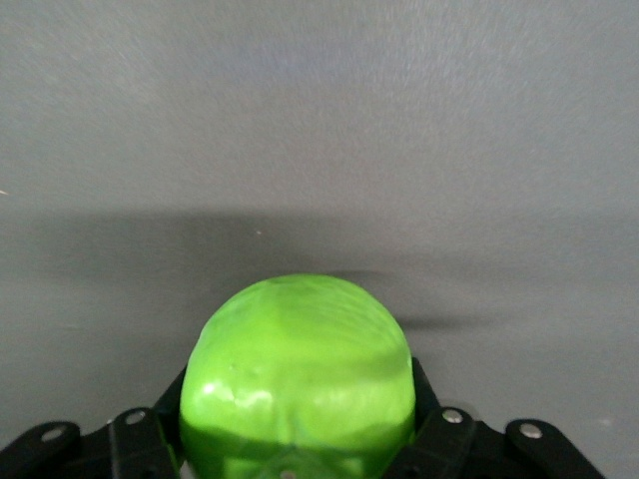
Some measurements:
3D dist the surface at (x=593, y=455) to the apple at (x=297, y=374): 17.5 centimeters
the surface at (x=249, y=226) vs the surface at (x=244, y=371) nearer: the surface at (x=244, y=371)
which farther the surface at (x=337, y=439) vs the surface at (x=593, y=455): the surface at (x=593, y=455)
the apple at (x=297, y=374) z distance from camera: 10.9 centimeters
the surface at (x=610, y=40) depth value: 14.4 centimeters
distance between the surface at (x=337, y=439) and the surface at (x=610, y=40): 17.1 centimeters
